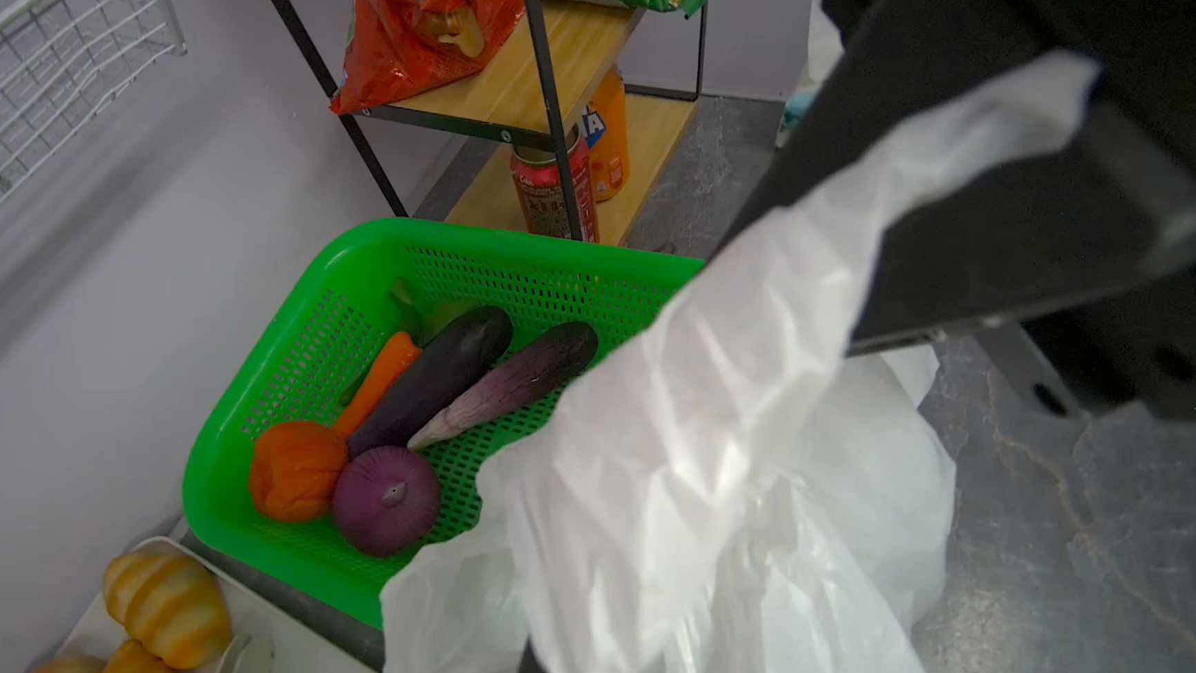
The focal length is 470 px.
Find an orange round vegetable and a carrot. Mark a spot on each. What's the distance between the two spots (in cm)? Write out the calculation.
Orange round vegetable: at (301, 452), depth: about 32.8 cm
Carrot: at (398, 354), depth: about 40.5 cm
Gap across the image: about 8.0 cm
Depth gap = 40.5 - 32.8 = 7.7 cm
Straight-line distance = sqrt(gap across the image^2 + depth gap^2) = sqrt(8.0^2 + 7.7^2) = 11.1 cm
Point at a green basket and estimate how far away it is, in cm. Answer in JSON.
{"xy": [550, 279], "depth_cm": 36.6}
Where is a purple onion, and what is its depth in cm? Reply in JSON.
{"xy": [389, 490], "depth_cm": 32.5}
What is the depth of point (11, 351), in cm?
31.8
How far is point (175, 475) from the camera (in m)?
0.433
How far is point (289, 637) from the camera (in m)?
0.352
